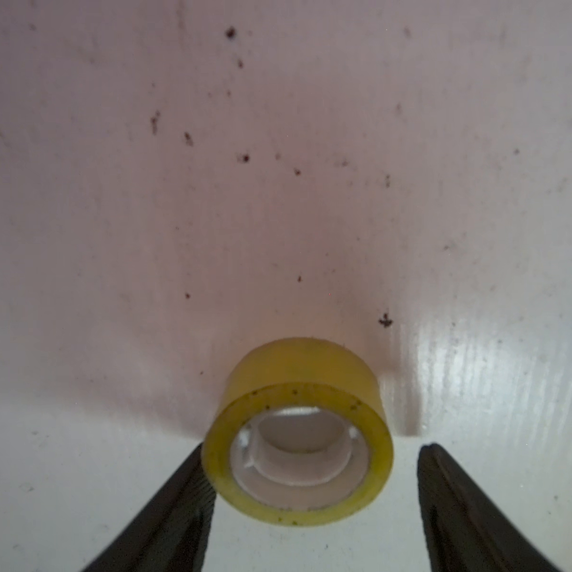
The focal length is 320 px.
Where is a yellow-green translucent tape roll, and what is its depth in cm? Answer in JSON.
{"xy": [297, 454], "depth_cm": 10.1}
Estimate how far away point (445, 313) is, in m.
0.087
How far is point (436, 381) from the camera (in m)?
0.095
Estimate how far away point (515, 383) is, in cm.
9.6
